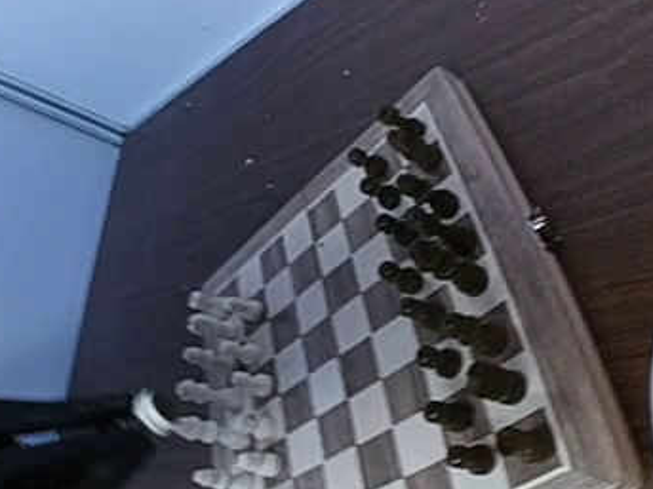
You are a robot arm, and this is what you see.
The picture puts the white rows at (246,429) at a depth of 43.2 centimetres.
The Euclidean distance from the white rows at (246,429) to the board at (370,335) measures 11.6 centimetres.
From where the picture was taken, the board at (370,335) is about 39.0 centimetres away.
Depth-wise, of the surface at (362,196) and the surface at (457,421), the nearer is the surface at (457,421).
